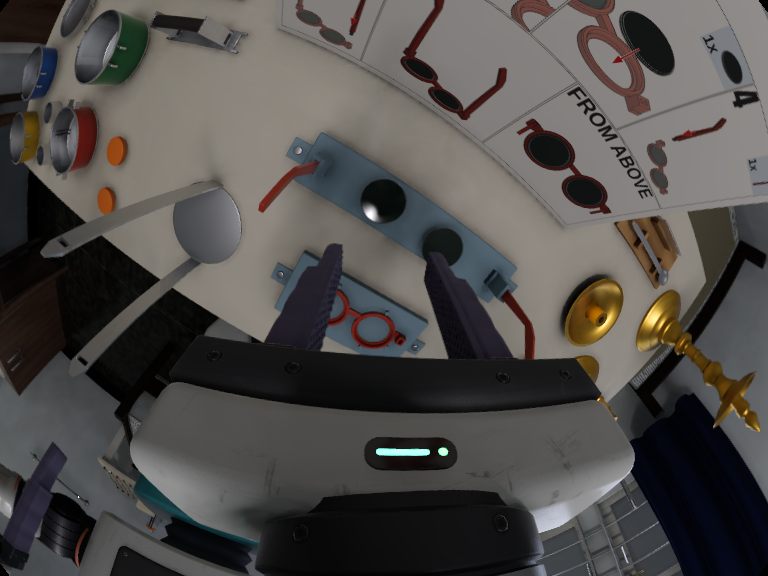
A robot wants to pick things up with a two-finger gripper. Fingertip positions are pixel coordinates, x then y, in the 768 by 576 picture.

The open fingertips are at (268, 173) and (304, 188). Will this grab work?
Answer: Yes

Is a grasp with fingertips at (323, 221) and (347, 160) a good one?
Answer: No

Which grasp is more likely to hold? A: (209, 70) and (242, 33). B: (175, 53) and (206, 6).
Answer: B

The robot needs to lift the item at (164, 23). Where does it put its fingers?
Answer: [[184, 44], [199, 13]]

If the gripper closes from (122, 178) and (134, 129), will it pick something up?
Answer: No

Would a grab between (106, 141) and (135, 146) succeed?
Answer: Yes

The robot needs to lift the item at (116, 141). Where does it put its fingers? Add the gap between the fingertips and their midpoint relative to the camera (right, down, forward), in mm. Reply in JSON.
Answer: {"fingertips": [[119, 172], [120, 128]], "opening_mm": 64, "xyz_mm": [-369, -192, 239]}

